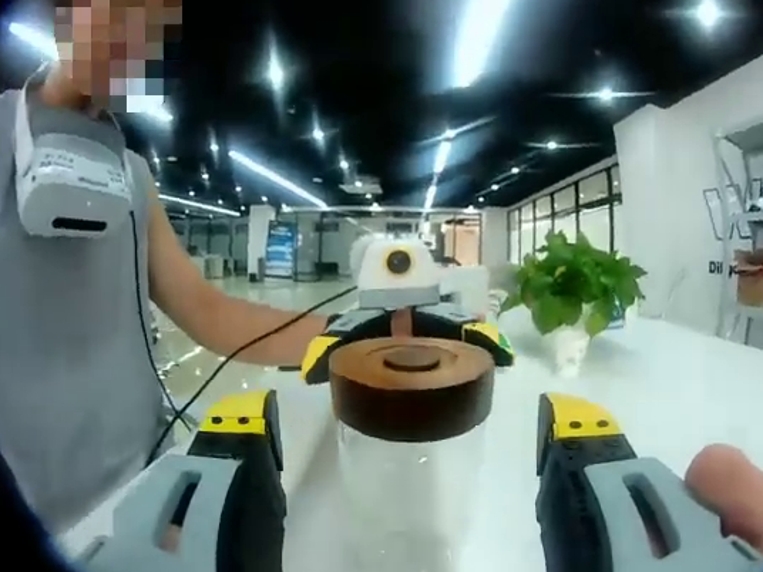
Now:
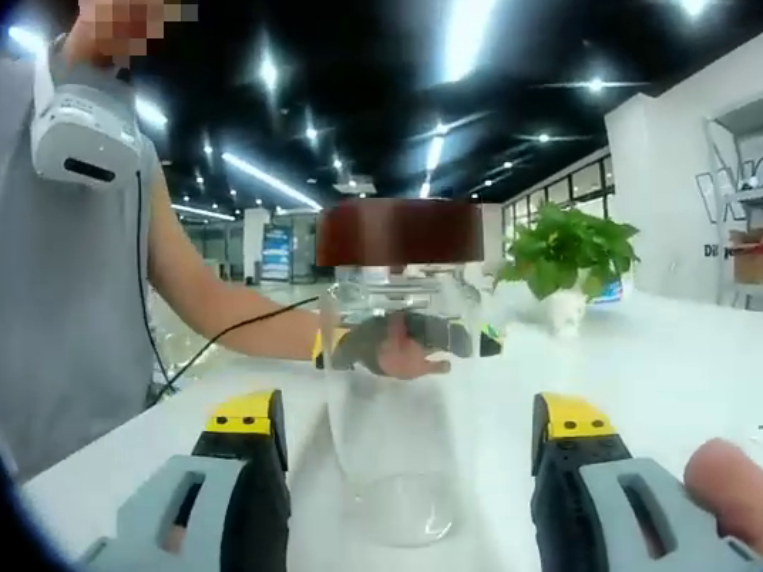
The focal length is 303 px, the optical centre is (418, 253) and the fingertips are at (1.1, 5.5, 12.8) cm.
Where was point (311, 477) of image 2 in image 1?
[313, 500]
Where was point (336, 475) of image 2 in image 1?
[340, 499]
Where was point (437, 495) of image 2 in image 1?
[439, 517]
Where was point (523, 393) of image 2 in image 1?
[525, 421]
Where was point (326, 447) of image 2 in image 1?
[329, 469]
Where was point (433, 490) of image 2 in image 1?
[435, 510]
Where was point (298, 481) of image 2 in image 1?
[299, 500]
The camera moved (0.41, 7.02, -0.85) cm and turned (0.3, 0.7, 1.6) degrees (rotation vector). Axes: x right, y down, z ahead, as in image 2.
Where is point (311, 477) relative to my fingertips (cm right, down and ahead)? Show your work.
Match in image 1: (313, 500)
Lens distortion: too large to triangulate
Depth ~ 16.2 cm
Right of the camera ~ -7.7 cm
Down from the camera ~ 16.0 cm
From the fingertips = (right, down, depth) - fingertips = (-7.7, 16.0, 16.2) - (1.1, 5.5, 12.8) = (-8.8, 10.5, 3.4) cm
Between the fingers? no
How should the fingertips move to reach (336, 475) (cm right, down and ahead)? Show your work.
Match in image 1: (340, 499)
Lens distortion: too large to triangulate
Depth ~ 16.9 cm
Right of the camera ~ -5.9 cm
Down from the camera ~ 16.1 cm
From the fingertips = (right, down, depth) - fingertips = (-5.9, 16.1, 16.9) - (1.1, 5.5, 12.8) = (-7.0, 10.6, 4.1) cm
Between the fingers? no
